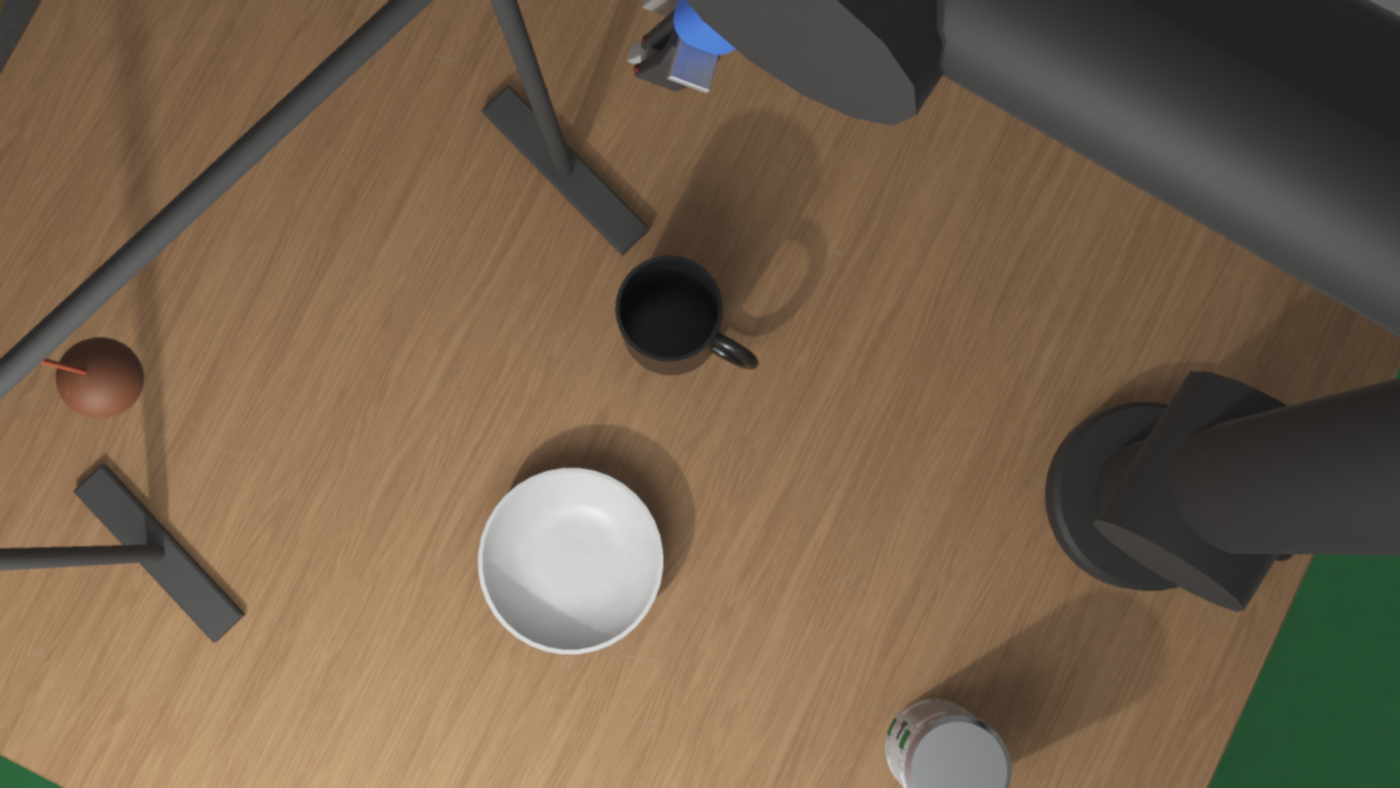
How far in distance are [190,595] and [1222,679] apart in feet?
2.592

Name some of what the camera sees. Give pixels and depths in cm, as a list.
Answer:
- ball (101, 379): 73.0 cm
- can (945, 748): 98.4 cm

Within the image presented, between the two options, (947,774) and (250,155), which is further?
(947,774)

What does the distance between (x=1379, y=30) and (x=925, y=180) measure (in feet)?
2.327

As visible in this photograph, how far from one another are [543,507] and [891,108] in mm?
648

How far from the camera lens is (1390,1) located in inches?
46.48

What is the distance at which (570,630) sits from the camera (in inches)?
42.70

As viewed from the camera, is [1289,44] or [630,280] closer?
[1289,44]

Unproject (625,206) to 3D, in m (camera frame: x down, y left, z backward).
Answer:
(-0.146, 0.058, -1.119)

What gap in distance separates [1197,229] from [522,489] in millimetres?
566

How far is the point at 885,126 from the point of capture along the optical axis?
3.734 feet

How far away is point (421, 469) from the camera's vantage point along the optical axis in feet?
3.646

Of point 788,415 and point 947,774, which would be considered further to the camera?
point 788,415

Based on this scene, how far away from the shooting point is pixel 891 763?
41.61 inches

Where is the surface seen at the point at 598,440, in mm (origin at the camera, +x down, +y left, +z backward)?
(36, 79, -1114)

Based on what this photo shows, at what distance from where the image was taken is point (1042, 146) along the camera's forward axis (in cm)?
113.7

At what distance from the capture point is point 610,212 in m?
1.119

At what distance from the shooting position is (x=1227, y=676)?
3.602 feet
